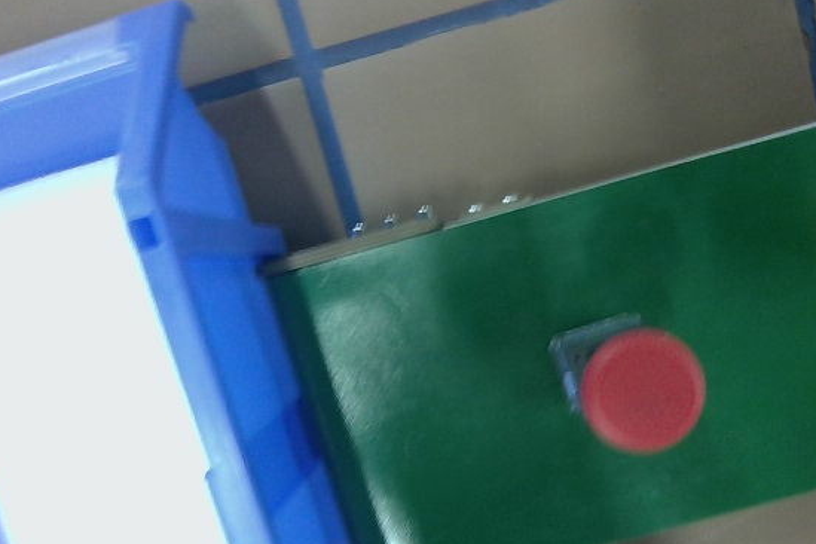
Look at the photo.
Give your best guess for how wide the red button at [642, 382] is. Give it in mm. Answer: Around 42 mm, I'd say.
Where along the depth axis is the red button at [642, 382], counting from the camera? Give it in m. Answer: The depth is 0.237 m.
